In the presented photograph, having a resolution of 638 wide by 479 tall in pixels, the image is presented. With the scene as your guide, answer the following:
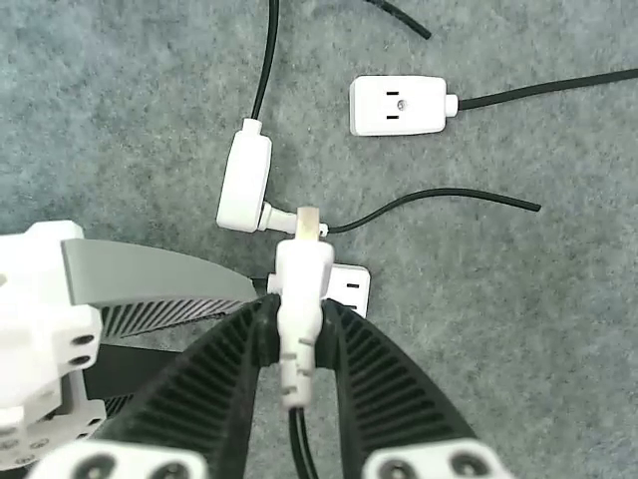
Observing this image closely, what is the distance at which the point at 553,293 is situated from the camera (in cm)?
28.4

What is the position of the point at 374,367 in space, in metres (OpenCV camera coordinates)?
(0.010, 0.028, 0.099)

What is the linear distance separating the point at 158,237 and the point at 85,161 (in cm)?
5.4

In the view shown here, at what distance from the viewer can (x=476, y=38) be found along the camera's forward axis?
256mm

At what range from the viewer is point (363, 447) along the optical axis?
0.253 feet

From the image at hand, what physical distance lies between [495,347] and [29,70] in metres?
0.31

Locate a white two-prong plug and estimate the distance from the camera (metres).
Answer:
(302, 260), 0.112 metres

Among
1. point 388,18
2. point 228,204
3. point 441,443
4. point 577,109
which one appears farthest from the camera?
point 577,109

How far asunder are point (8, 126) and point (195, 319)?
0.537 feet

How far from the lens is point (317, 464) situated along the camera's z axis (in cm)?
28.4

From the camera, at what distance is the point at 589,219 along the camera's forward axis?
0.28 meters

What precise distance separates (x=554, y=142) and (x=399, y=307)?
136 millimetres

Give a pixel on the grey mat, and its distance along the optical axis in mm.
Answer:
(518, 329), 284 mm

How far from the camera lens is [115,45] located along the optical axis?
233 mm

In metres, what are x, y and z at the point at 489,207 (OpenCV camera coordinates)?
(0.097, -0.020, 0.271)

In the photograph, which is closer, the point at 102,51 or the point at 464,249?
the point at 102,51

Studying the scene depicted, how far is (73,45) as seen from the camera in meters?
0.23

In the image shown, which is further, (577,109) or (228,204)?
(577,109)

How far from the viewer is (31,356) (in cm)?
11.4

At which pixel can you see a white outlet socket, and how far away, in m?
(352, 287), 0.248 m
